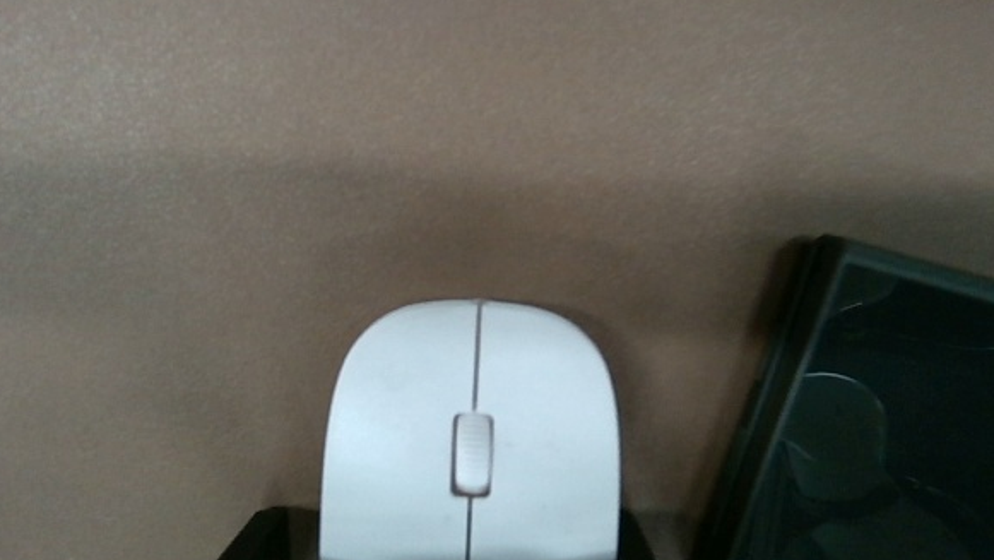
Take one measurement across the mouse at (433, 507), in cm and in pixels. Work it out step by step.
Actual span ≈ 5.3 cm
Endpoints: (320, 507), (618, 507)
Span in pixels = 618 - 320 = 298 px
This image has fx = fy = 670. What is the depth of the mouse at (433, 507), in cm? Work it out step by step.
Distance from the camera = focal length * actual span / span in pixels = 670 * 5.3 / 298 = 11.9 cm
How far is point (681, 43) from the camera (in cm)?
12.4
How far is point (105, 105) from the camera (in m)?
0.13
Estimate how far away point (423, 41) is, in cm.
12.5
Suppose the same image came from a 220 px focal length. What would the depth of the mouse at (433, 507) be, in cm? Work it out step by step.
Distance from the camera = focal length * actual span / span in pixels = 220 * 5.3 / 298 = 3.9 cm
